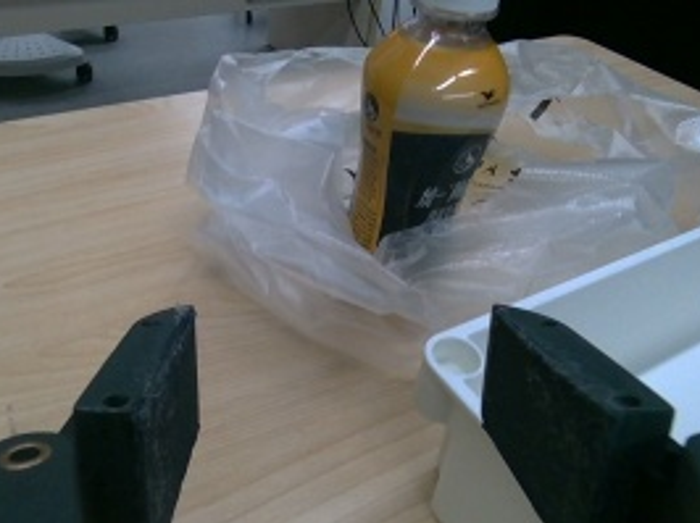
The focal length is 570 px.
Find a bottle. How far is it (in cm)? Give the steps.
Position in the image: (435, 69)
Endpoints: (362, 119), (493, 131)
Span in the image = √((493 − 362)² + (131 − 119)²) = 132 px
Physical span ≈ 5.1 cm
Distance = focal length × physical span ÷ span in the image = 570 × 5.1 ÷ 132 = 22.0 cm
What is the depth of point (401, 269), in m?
0.20
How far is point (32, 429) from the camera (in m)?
0.24
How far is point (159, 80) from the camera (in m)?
1.78
